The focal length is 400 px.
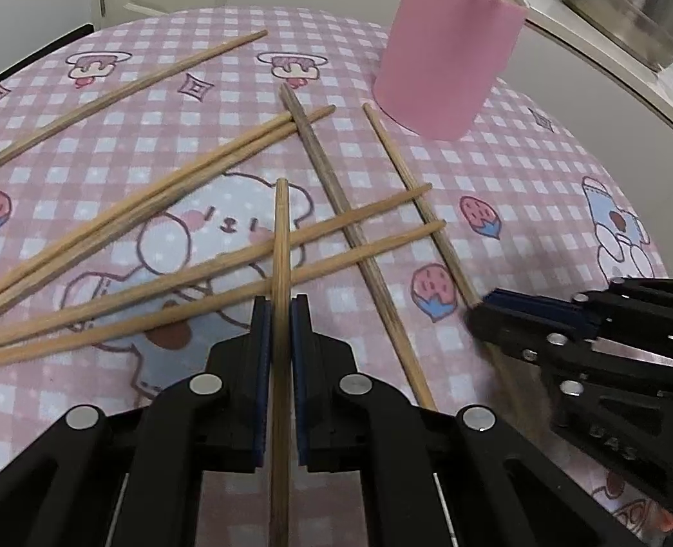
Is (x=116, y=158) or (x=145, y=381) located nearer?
(x=145, y=381)

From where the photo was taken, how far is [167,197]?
17.5 centimetres

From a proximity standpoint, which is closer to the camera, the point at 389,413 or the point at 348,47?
the point at 389,413

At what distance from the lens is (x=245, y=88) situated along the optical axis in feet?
0.785

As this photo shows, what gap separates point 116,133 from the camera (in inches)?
7.61

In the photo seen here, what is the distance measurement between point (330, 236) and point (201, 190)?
0.069 m

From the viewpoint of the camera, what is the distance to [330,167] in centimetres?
21.0

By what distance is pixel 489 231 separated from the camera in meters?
0.223

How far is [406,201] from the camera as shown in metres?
0.219

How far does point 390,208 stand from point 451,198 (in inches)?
1.74

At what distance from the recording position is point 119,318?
5.72 inches

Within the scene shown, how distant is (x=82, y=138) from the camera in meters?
0.185

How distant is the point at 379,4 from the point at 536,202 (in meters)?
0.355

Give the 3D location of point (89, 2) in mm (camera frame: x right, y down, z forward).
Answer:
(-998, -1086, 1114)

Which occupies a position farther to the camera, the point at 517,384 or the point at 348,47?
the point at 348,47

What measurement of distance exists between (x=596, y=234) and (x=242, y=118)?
26.4 centimetres

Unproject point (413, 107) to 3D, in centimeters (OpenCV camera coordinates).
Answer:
(5.3, -10.6, 24.3)

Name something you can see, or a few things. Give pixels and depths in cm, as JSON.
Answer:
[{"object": "single stick", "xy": [111, 100], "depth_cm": 20.2}]
